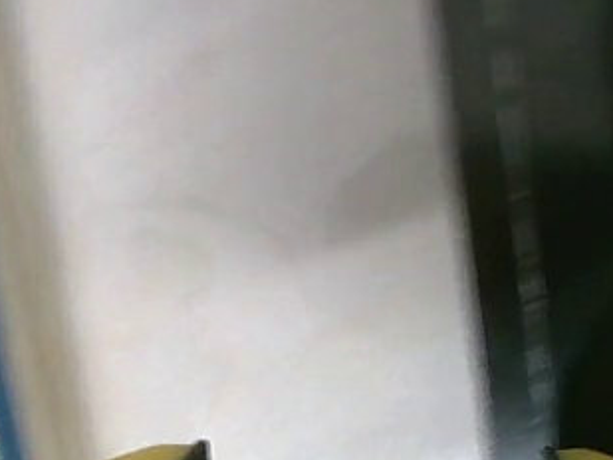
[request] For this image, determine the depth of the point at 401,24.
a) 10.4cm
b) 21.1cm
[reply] a) 10.4cm
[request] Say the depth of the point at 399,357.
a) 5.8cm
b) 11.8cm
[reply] b) 11.8cm
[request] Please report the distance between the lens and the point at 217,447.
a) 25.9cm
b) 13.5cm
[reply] b) 13.5cm
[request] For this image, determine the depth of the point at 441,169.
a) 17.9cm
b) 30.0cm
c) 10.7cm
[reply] c) 10.7cm
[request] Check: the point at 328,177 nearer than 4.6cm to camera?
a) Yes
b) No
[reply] b) No
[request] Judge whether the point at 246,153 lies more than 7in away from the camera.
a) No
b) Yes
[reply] a) No
